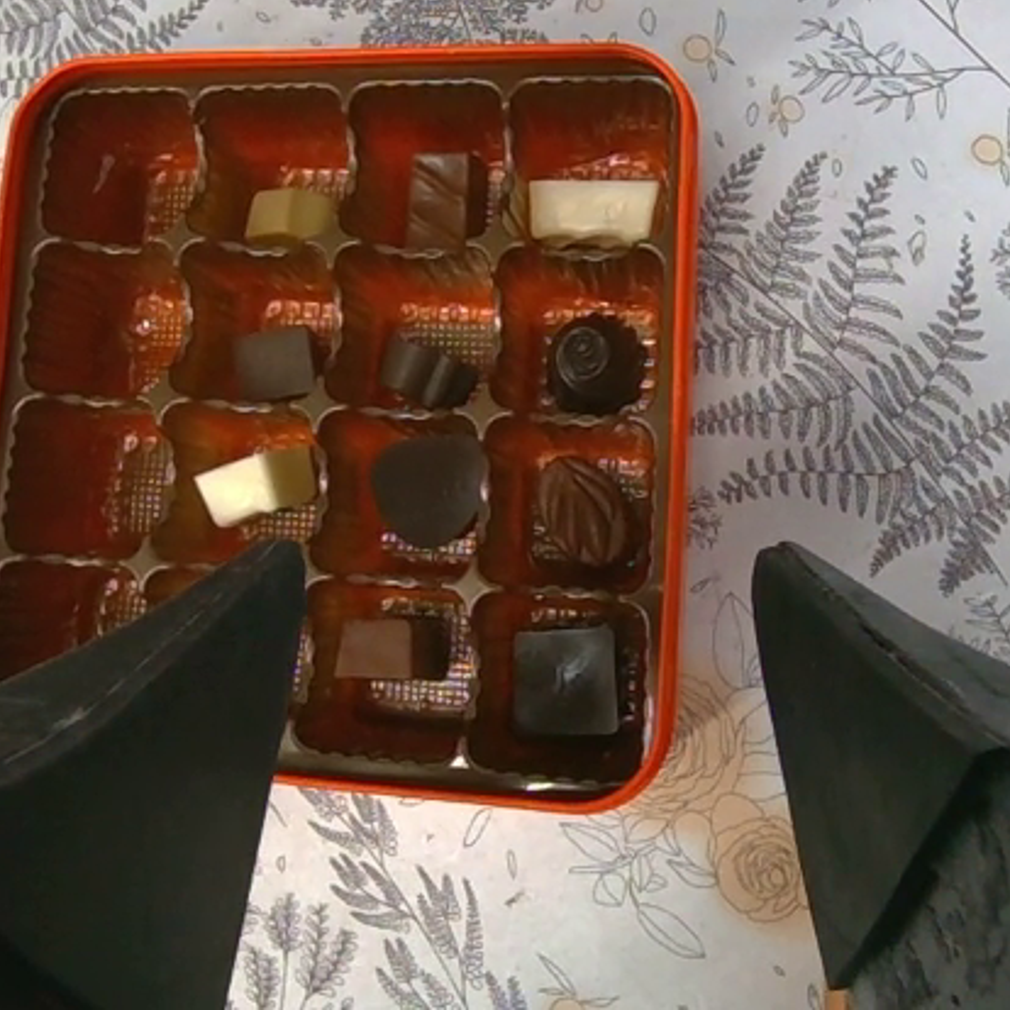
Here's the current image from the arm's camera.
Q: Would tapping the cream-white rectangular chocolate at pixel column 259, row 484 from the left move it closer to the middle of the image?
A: Yes
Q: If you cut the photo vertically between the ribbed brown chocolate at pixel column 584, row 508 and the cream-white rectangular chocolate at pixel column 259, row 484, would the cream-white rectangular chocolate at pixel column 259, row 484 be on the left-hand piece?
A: Yes
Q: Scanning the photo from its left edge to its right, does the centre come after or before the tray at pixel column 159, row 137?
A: After
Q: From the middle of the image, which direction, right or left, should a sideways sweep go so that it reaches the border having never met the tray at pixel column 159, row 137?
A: Right
